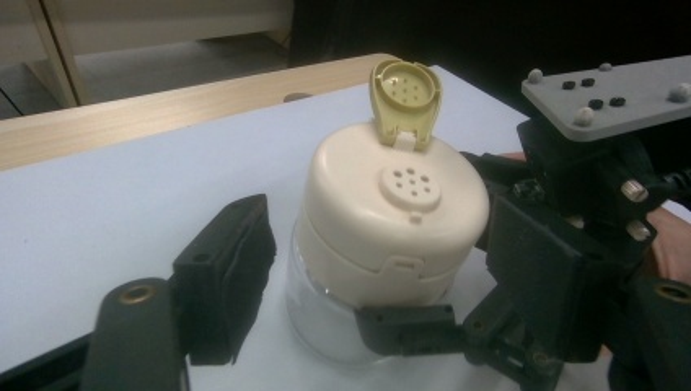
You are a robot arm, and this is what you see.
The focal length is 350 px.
> What is the depth value of the yellow flip lid located at (406, 96), in m? Just the number.
0.161
> How far is the surface at (308, 373) from where the picture was taken, in m? Just the number.
0.192
> depth of the cream cap located at (388, 214)
Answer in m. Just the number.
0.127
> Let me check the distance from the cream cap located at (388, 214) to the yellow flip lid located at (406, 96). Answer in m. Just the number.
0.063
> In terms of distance from the camera, does the surface at (61, 18) exceed the surface at (222, 303)? True or false?
true
> Which lies at the greater depth: the surface at (214, 124) or the surface at (411, 93)?
surface at (214, 124)
> Compute the depth of the surface at (369, 191) in camera coordinates. Answer in m. Just the number.
0.132
> what depth is the surface at (173, 119) at
Answer in m. Just the number.
0.363
